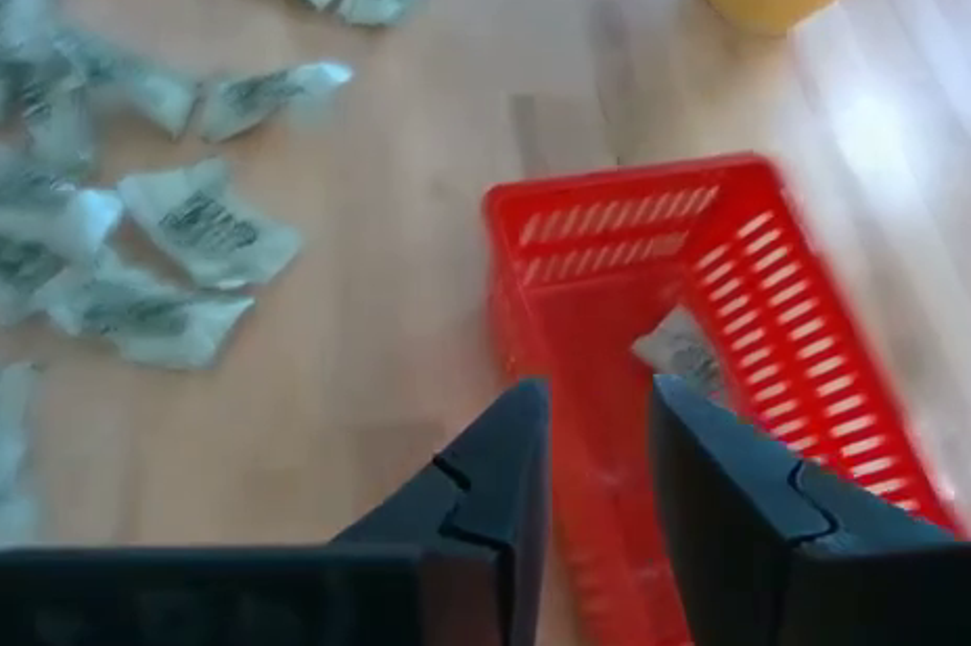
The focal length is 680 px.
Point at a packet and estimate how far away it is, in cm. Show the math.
Position in the image: (298, 88)
Opposite edges: (201, 116), (351, 77)
Size in the image = sqrt((351 - 201)^2 + (116 - 77)^2) = 155 px
True size ≈ 5.3 cm
Depth = focal length * true size / size in the image = 680 * 5.3 / 155 = 23.3 cm
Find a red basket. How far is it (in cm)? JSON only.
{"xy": [624, 243], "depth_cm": 24.4}
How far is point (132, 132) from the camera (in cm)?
22.7
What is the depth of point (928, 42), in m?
0.412
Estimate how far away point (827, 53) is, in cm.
37.5
